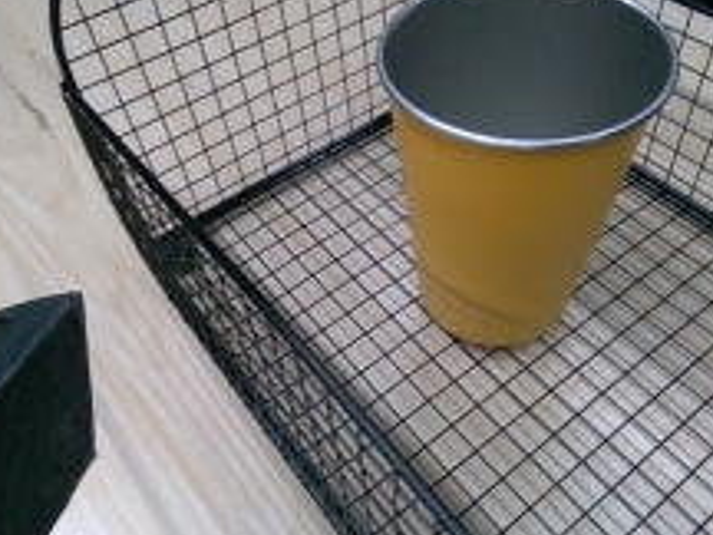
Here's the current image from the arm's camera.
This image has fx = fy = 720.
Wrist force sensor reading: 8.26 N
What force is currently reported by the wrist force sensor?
8.26 N
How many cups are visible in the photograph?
One cup
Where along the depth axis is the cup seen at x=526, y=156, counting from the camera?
186 millimeters
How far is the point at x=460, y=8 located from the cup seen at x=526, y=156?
80 millimeters
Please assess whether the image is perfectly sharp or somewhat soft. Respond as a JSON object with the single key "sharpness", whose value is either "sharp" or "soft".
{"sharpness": "soft"}
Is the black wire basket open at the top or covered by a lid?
Open at the top
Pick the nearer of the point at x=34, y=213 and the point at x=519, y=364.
the point at x=519, y=364
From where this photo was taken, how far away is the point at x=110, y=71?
435 millimeters
